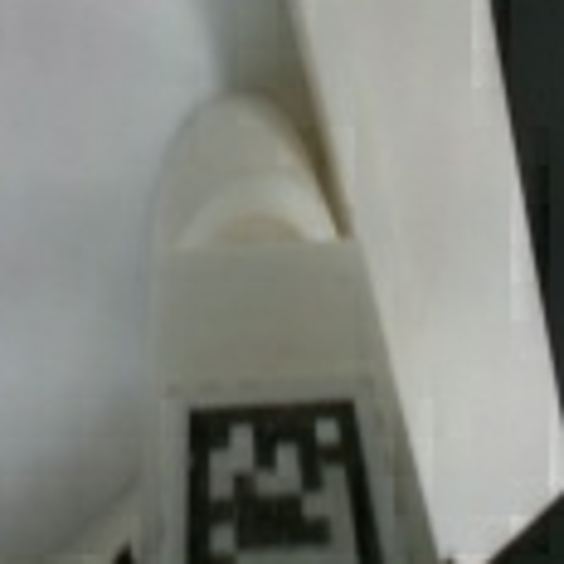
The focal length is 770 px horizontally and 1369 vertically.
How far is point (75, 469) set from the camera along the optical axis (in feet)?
0.53

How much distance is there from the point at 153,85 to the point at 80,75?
0.01 metres

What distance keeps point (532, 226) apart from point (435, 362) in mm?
43

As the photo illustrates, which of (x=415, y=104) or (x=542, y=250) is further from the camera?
(x=542, y=250)

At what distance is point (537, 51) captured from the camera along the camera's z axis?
15.6cm

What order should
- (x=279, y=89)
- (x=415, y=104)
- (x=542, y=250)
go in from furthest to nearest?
(x=542, y=250) → (x=279, y=89) → (x=415, y=104)

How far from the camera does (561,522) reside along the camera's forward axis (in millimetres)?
188

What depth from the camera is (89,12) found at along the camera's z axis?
138 millimetres

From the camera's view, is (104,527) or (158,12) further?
(104,527)

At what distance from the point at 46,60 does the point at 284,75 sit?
0.04 m

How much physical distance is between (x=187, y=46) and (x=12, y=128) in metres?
0.03

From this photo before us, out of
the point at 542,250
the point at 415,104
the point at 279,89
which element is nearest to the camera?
the point at 415,104

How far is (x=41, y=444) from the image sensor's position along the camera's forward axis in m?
0.16

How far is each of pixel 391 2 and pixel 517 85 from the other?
0.164 feet

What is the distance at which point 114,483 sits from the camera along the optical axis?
163mm

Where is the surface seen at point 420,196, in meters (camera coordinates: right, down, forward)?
(0.023, -0.008, 0.128)

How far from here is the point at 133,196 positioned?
0.486ft

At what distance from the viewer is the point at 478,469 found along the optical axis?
0.14 metres

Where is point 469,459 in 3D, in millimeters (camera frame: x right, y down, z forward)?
(34, 18, 143)

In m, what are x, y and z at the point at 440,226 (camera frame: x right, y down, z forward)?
(0.026, -0.005, 0.129)

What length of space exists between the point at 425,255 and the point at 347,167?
0.055 ft

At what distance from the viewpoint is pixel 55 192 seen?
0.476ft
